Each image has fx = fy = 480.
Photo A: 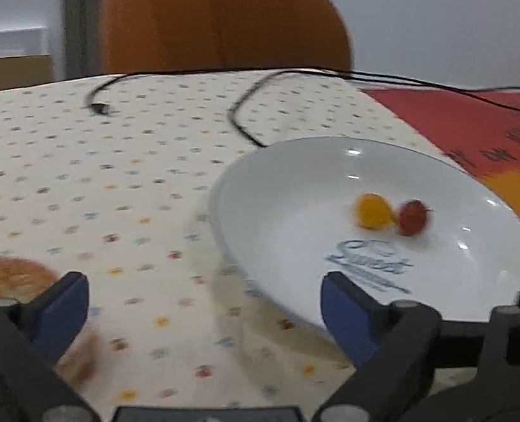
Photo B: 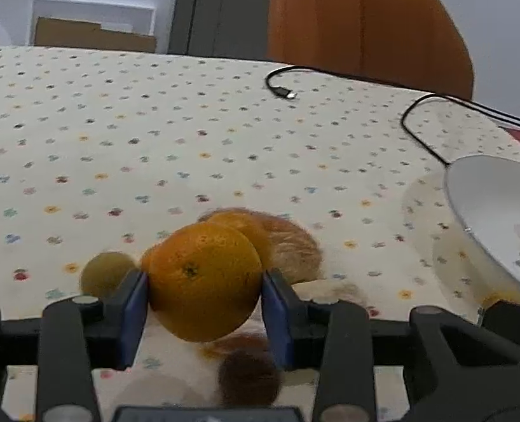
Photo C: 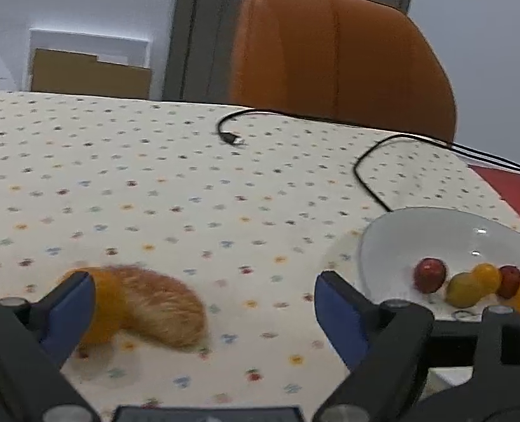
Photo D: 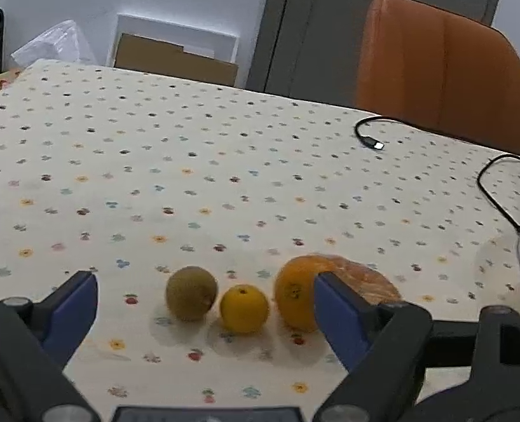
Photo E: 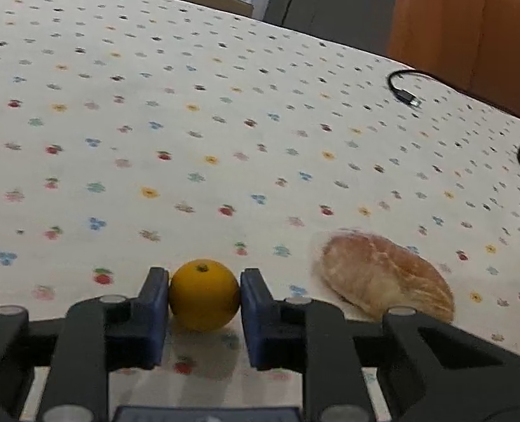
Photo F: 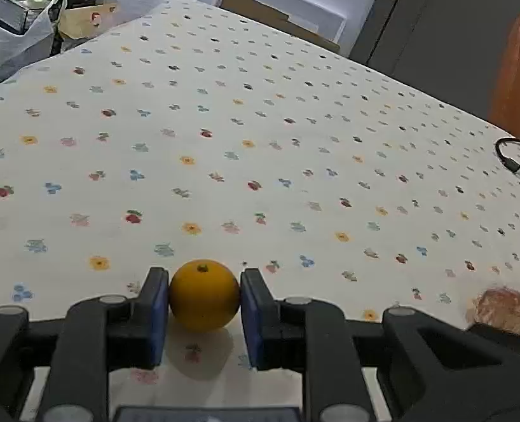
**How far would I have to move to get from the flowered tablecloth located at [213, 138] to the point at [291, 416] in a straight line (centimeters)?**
22.3 cm.

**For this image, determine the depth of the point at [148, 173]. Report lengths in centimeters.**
22.6 cm.

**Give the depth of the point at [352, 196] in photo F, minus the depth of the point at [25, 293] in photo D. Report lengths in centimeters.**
6.1 cm.

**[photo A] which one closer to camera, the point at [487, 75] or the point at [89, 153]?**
The point at [89, 153].

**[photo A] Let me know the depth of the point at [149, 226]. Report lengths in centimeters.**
30.9 cm.

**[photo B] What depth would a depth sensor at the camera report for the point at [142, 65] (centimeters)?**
47.7 cm.

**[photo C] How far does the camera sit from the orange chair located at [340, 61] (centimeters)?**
76.1 cm.

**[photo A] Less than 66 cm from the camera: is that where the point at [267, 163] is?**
Yes.

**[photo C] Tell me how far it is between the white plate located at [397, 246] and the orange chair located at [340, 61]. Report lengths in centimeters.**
51.2 cm.

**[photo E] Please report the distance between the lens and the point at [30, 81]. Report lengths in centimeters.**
25.2 cm.

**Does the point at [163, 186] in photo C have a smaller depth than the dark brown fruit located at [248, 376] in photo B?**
No.

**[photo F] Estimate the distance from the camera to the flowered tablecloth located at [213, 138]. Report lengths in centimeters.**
27.2 cm.

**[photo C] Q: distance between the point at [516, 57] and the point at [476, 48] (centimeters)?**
20.3 cm.

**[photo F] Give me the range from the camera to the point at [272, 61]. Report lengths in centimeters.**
40.4 cm.

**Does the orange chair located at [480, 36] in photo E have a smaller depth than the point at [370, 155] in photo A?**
No.

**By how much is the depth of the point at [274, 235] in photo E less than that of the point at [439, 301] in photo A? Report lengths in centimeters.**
4.7 cm.

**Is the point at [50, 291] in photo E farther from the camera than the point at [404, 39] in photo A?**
No.

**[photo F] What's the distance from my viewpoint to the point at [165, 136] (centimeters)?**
25.5 cm.

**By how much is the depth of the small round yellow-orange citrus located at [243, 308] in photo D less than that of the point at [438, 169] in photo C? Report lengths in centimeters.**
31.9 cm.

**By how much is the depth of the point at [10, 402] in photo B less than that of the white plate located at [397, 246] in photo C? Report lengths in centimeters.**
17.6 cm.

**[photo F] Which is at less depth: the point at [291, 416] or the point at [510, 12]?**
The point at [291, 416].

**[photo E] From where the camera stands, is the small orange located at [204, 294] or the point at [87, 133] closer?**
The small orange located at [204, 294].

